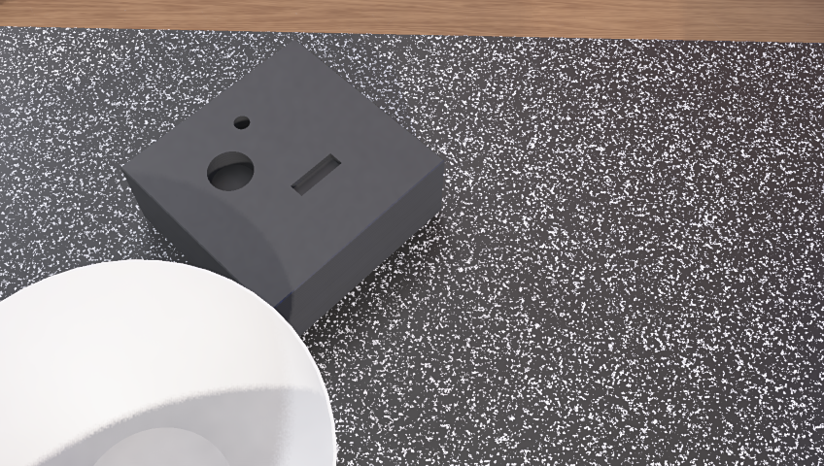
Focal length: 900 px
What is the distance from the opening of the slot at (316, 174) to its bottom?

~0.3 centimetres

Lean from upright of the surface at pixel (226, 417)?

~45°

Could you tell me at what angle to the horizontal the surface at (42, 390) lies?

~52°

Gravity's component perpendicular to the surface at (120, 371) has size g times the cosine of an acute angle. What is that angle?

~51°

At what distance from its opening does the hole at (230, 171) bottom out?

~1.1 centimetres

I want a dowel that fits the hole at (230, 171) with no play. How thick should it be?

~2.1 centimetres

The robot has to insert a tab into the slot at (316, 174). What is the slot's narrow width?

~0.7 centimetres

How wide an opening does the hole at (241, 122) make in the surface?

~0.7 centimetres

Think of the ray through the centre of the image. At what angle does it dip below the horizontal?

~61°

